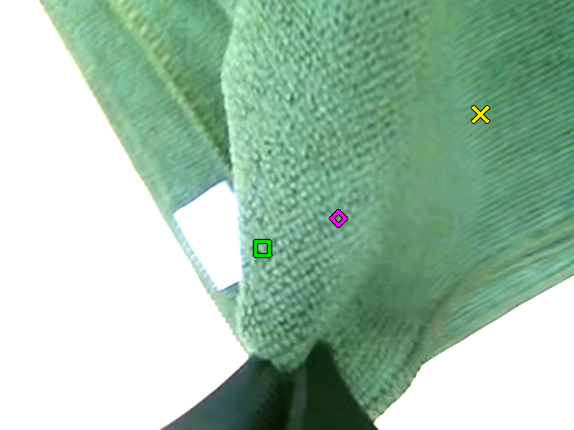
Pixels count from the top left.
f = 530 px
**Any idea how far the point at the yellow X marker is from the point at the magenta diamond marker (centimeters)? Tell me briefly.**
approx 7cm

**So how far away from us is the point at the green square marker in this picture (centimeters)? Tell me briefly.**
Somewhere near 12cm.

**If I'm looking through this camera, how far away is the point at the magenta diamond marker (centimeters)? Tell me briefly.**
Depth: 11cm.

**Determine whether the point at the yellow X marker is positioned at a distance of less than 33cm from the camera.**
Yes.

